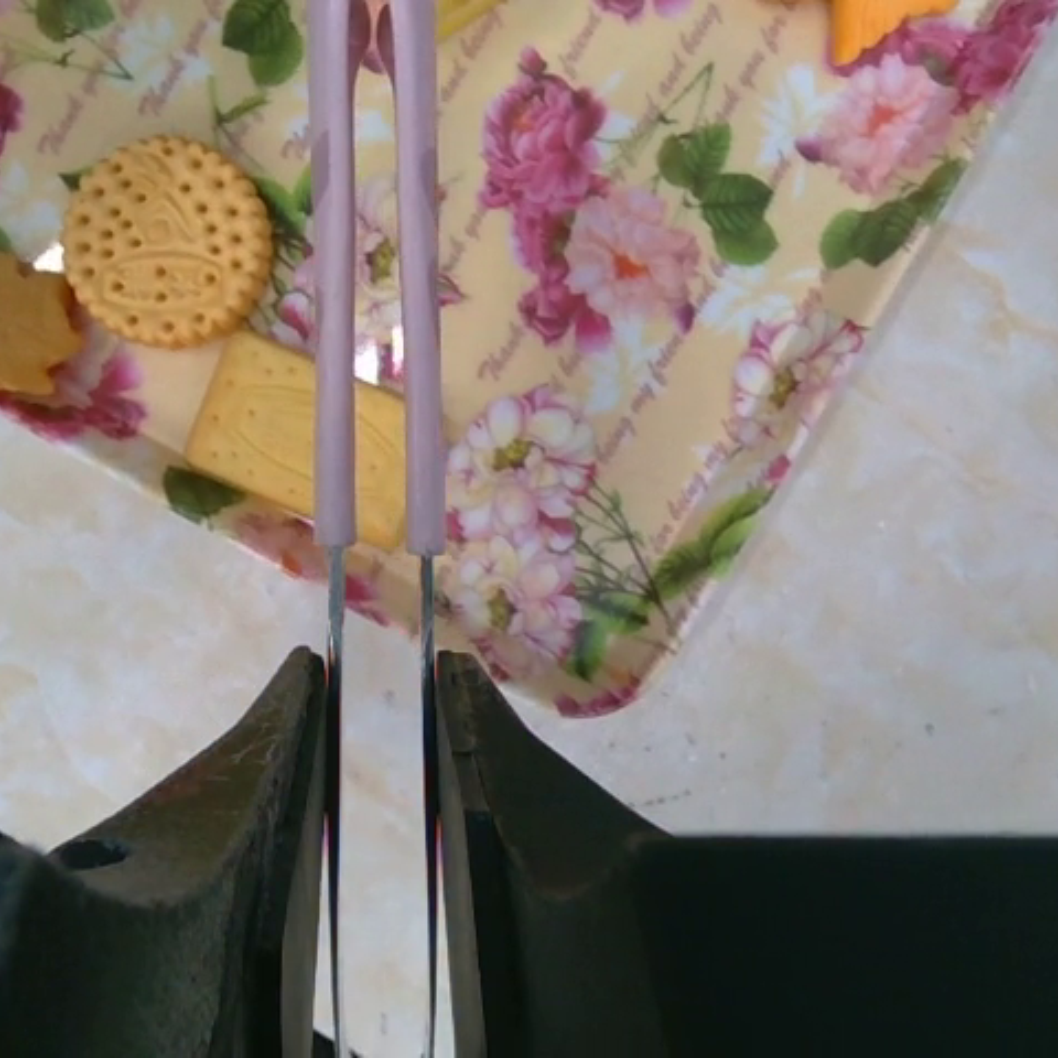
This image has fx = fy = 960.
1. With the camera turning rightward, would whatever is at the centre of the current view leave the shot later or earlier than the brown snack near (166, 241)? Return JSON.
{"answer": "later"}
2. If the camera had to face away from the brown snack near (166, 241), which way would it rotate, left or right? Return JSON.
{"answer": "right"}
